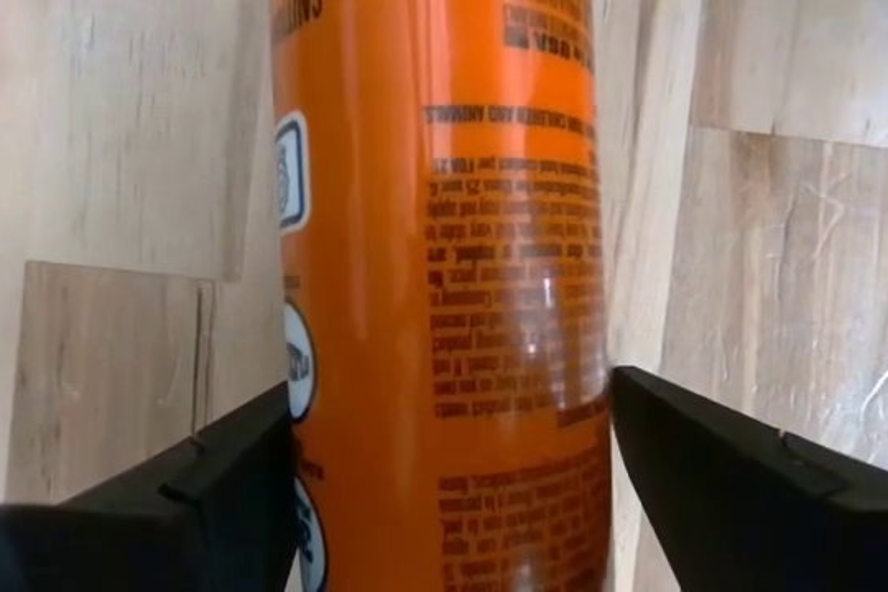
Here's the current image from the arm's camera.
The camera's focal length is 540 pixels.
* **horizontal and vertical gripper correction for the tube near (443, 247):** left 0.4 inches, up 1.4 inches
